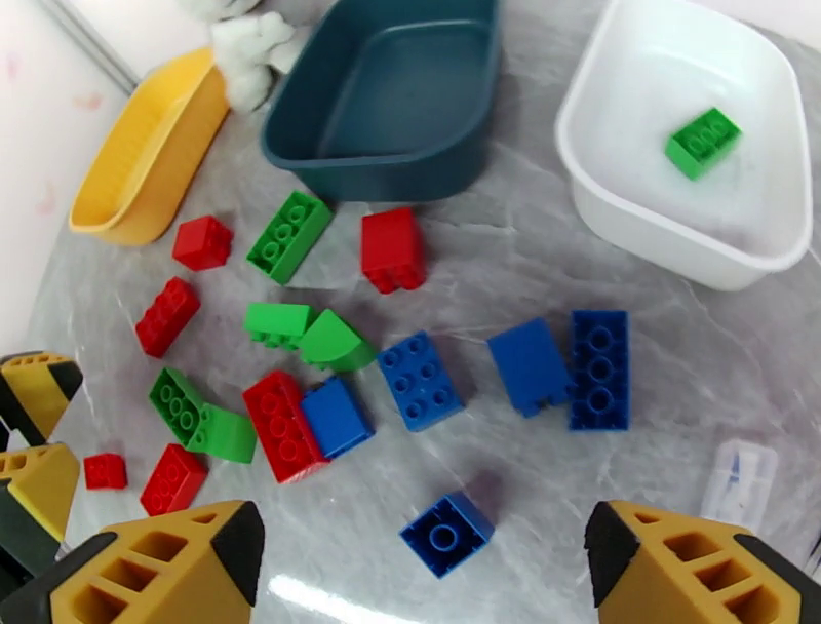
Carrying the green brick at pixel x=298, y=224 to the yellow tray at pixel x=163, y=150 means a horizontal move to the left in the frame.
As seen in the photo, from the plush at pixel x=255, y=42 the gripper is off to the right.
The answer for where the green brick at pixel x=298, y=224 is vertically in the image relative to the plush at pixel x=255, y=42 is down.
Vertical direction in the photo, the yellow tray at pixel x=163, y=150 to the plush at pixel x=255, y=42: up.
